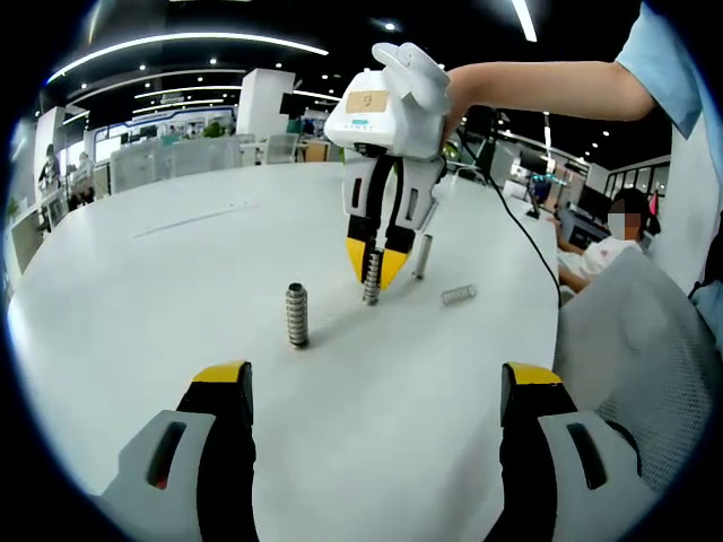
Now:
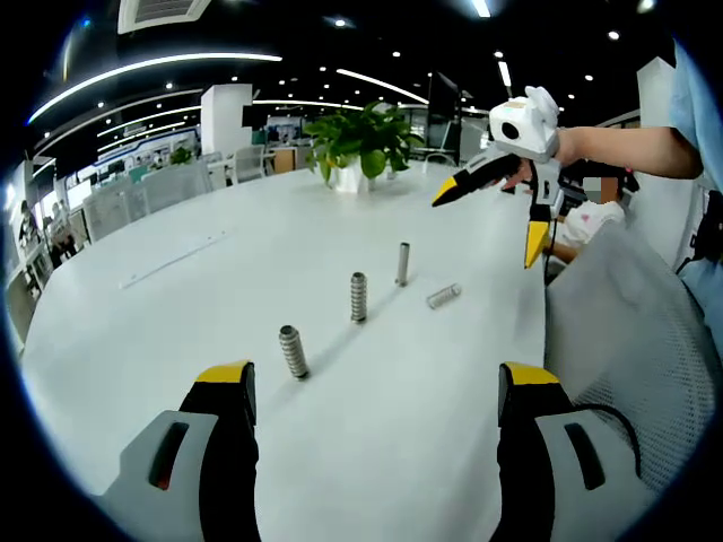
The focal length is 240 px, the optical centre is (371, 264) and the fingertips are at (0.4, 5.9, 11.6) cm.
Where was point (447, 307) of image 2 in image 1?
[461, 306]
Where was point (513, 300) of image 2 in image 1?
[526, 312]
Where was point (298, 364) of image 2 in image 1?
[300, 329]
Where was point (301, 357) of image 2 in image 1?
[304, 323]
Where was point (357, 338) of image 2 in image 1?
[366, 319]
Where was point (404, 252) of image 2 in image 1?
[426, 244]
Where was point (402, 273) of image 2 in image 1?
[420, 266]
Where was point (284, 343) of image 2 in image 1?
[290, 301]
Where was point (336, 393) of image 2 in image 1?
[335, 369]
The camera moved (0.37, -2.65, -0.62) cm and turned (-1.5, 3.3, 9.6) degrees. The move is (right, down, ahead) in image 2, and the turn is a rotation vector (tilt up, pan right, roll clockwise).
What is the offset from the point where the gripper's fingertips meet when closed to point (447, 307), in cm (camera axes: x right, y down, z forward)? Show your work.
Same point in image 1: (461, 306)
Lens distortion: small
Without the rotation = (461, 306) rotated by (1.5, -3.3, -9.6) degrees = (450, 285)
Shift in y = 285 - 307 = -22 px
Pixels from centre = 285 - 264 = 21 px
Depth = (focal length * move down - pixels from centre * move ahead) / shift = (240 * (-2.65) - 21 * (-0.62)) / (-22) = (-636 - (-13.02)) / (-22) = -622.98 / (-22) = 28.3 cm
Right of the camera ~ 9.5 cm
Down from the camera ~ 5.4 cm
From the fingertips = (right, down, depth) - fingertips = (9.5, 5.4, 28.3) - (0.4, 5.9, 11.6) = (9.1, -0.5, 16.7) cm
Between the fingers? no
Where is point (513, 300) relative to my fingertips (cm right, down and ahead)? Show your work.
Same point in image 1: (526, 312)
Lens distortion: too large to triangulate
Depth ~ 28.6 cm
Right of the camera ~ 19.6 cm
Down from the camera ~ 5.1 cm
From the fingertips = (right, down, depth) - fingertips = (19.6, 5.1, 28.6) - (0.4, 5.9, 11.6) = (19.2, -0.8, 17.0) cm
Between the fingers? no
